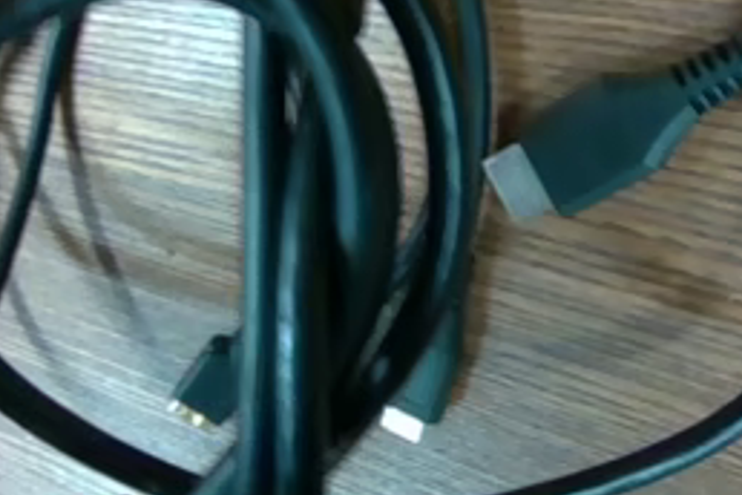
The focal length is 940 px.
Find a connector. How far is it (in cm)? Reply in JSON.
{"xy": [605, 136], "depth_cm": 16.9}
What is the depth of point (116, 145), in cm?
24.6
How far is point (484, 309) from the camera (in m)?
0.199
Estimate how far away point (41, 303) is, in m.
0.271
